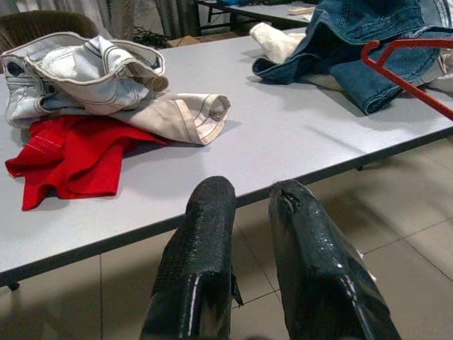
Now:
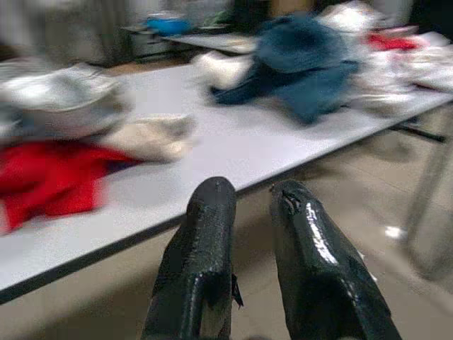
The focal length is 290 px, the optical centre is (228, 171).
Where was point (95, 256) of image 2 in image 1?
[101, 245]
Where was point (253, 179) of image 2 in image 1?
[290, 174]
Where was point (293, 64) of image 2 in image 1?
[361, 35]
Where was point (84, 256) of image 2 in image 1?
[89, 245]
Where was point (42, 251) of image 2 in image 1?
[52, 233]
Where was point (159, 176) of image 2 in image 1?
[186, 161]
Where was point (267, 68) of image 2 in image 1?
[326, 39]
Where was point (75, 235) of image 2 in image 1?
[86, 220]
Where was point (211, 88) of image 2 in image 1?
[262, 63]
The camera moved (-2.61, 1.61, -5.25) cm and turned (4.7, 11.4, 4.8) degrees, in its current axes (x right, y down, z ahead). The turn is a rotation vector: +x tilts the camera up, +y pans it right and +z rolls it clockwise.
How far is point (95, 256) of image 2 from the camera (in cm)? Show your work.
In image 1: (101, 245)
Lens distortion: small
Without the rotation = (101, 245) rotated by (-4.7, -11.4, -4.8) degrees = (29, 296)
Parallax in x = 29 − 95 = -66 px
Pixels from centre = 29 − 228 = -199 px
Depth = (focal length × move right − pixels from centre × move ahead) ÷ parallax = (290 × (-2.61) − (-199) × (-5.25)) ÷ (-66) = (-756.9 − 1044.75) ÷ (-66) = -1801.65 ÷ (-66) = 27.3 cm
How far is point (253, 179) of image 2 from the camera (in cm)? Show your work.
In image 1: (290, 174)
Lens distortion: small
Without the rotation = (290, 174) rotated by (-4.7, -11.4, -4.8) degrees = (233, 195)
Parallax in x = 233 − 253 = -20 px
Pixels from centre = 233 − 228 = 5 px
Depth = (focal length × move right − pixels from centre × move ahead) ÷ parallax = (290 × (-2.61) − 5 × (-5.25)) ÷ (-20) = (-756.9 − (-26.25)) ÷ (-20) = -730.65 ÷ (-20) = 36.5 cm
